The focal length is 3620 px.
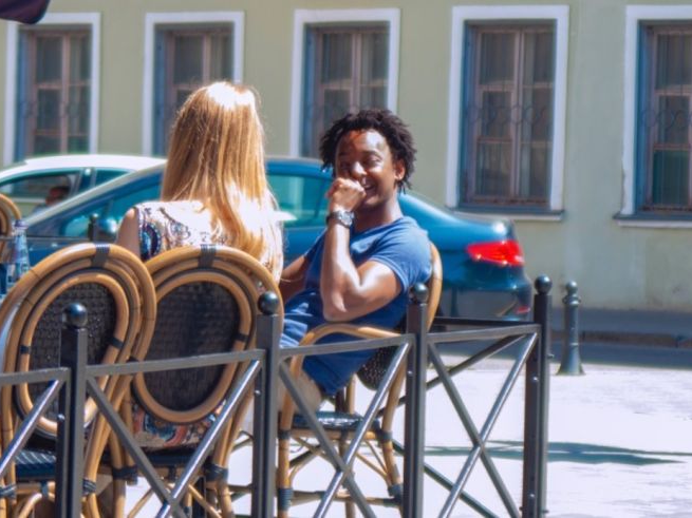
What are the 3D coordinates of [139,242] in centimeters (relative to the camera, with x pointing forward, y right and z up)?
(1018, -58, 5)

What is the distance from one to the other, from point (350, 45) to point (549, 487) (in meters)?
25.1

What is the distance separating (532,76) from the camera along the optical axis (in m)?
38.6

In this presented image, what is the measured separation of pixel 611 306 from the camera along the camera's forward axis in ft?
124

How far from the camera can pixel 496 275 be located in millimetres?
26755

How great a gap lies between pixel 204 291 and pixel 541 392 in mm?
2187

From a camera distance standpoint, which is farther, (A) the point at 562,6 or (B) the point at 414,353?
(A) the point at 562,6

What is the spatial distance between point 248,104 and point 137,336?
5.13ft

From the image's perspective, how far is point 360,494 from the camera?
9.73 meters

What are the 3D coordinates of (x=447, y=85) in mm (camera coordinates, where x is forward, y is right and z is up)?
(39128, 1095, 1871)

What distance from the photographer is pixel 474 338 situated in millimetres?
10297

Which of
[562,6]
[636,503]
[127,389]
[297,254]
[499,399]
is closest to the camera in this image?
[127,389]

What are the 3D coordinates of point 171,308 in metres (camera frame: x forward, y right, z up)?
(9.23, -0.44, -0.13)

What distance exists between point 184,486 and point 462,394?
13.6m

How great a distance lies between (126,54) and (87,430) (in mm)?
33034

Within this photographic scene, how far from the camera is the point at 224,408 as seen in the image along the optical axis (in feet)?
28.1

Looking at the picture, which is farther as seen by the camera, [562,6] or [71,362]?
[562,6]

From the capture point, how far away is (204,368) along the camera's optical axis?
943 centimetres

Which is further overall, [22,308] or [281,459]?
[281,459]

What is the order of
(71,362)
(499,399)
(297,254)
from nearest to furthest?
(71,362) < (499,399) < (297,254)

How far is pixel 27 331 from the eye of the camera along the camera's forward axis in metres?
8.62

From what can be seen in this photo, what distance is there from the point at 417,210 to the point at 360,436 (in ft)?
55.5

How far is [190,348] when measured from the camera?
30.8 feet
